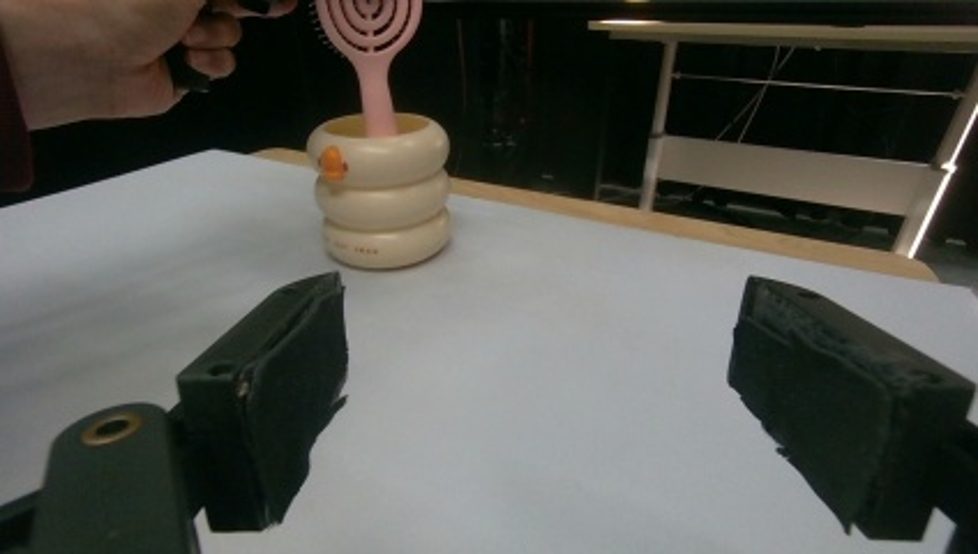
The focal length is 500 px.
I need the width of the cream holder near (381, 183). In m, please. I'd put it at 0.094 m.
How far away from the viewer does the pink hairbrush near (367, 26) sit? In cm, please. Depth: 31.6 cm.
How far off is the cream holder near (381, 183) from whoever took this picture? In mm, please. 341 mm or so.
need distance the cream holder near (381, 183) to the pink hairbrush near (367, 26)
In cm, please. They're about 9.8 cm apart.
